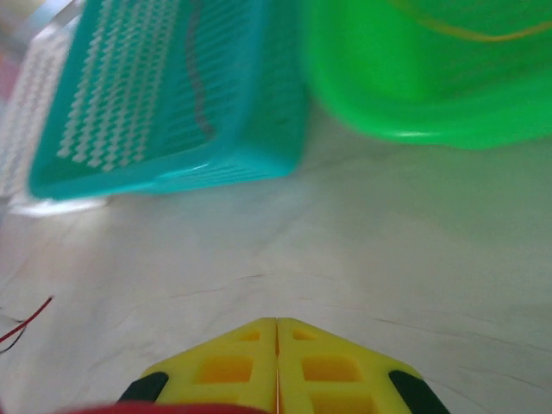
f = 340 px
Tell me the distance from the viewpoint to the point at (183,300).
That's 29.7 cm.
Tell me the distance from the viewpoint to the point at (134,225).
That's 37.3 cm.
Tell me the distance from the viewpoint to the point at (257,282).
That's 25.7 cm.
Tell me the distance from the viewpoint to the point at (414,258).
That's 19.8 cm.
